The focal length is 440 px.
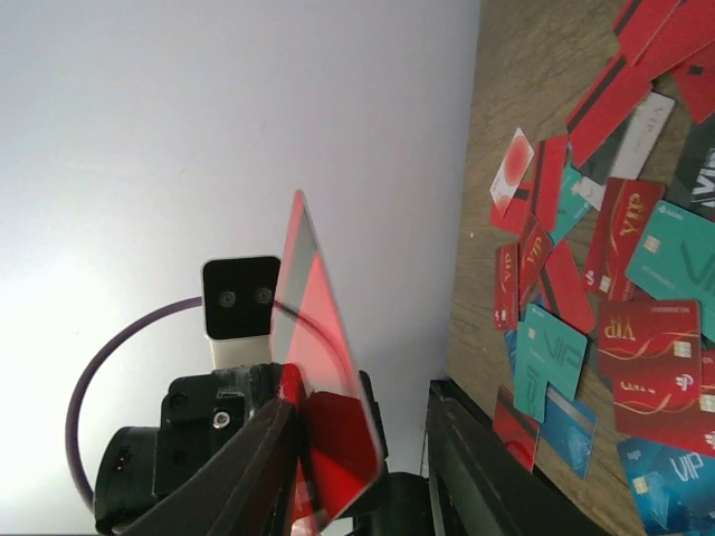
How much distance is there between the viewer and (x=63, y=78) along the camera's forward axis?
61.7cm

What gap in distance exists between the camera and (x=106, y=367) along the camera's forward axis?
0.651 meters

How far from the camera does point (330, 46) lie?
658 millimetres

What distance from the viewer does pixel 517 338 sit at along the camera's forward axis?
17.23 inches

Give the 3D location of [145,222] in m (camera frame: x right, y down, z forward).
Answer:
(-0.314, -0.068, 0.650)

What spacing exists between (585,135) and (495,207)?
0.561ft

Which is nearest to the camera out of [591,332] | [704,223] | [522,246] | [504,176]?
[704,223]

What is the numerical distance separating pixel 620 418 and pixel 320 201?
499 millimetres

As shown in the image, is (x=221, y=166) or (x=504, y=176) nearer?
(x=504, y=176)

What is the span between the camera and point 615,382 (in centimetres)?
29.7

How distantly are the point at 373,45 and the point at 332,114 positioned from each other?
0.123 m

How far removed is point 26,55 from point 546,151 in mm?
701

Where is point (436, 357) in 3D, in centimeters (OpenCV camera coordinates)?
(13.4, 14.9, 72.3)

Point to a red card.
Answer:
(325, 370)

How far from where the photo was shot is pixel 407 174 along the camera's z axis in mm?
689

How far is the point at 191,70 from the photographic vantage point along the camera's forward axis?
639 mm

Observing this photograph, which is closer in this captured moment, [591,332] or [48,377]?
[591,332]

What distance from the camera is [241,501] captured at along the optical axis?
5.9 cm
